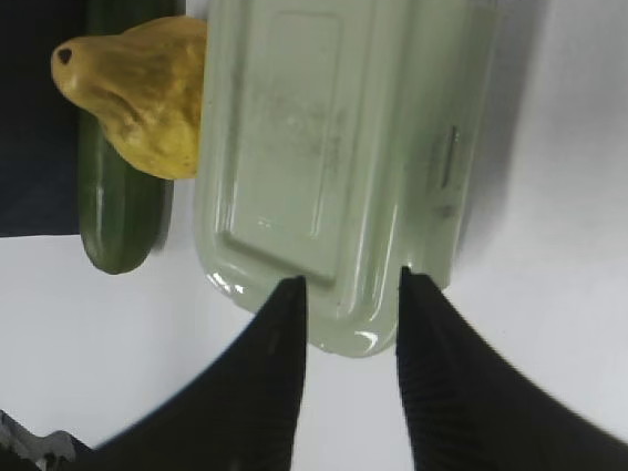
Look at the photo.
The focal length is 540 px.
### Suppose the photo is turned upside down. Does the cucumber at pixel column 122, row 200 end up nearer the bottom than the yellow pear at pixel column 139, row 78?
no

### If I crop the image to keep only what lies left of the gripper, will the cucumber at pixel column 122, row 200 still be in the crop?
yes

